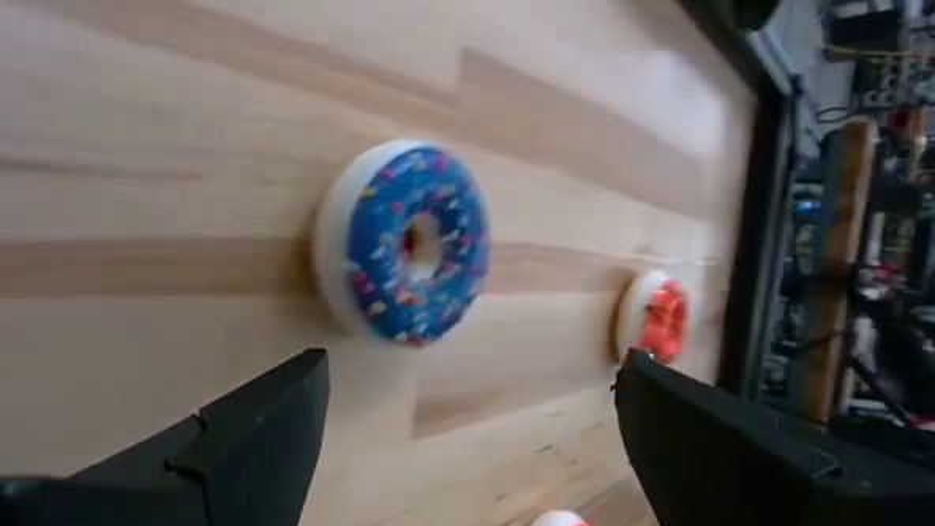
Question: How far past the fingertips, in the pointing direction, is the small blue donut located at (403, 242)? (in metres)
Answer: 0.014 metres

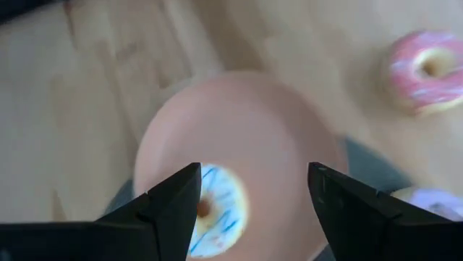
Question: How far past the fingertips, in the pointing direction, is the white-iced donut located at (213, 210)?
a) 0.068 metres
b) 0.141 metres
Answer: a

